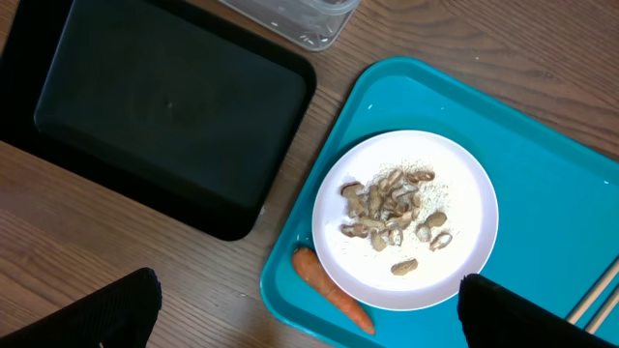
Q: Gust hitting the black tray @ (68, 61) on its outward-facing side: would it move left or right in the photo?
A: Right
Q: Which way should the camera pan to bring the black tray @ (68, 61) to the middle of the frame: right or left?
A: Left
